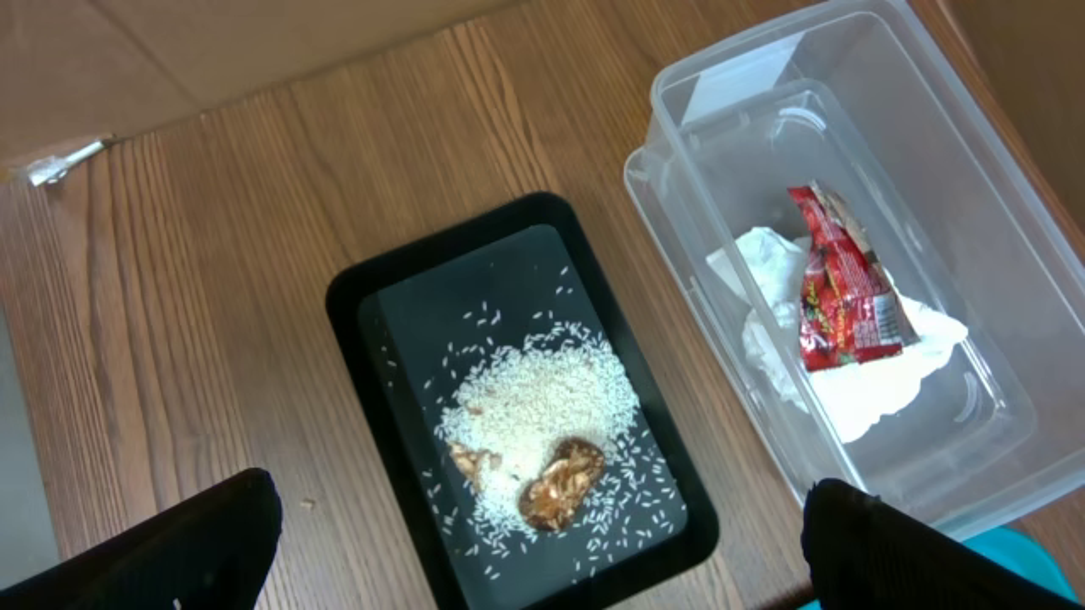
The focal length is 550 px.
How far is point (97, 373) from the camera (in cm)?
40.3
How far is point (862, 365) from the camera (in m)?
0.383
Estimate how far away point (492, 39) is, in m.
0.464
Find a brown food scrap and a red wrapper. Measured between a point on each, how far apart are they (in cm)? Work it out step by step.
Brown food scrap: at (551, 499), depth ≈ 38.0 cm
Red wrapper: at (853, 324), depth ≈ 35.9 cm
Offset across the image ≈ 23.2 cm
Depth offset = 38.0 - 35.9 = 2.1 cm
Total distance = √(offset across the image² + depth offset²) = √(23.2² + 2.1²) = 23.3 cm
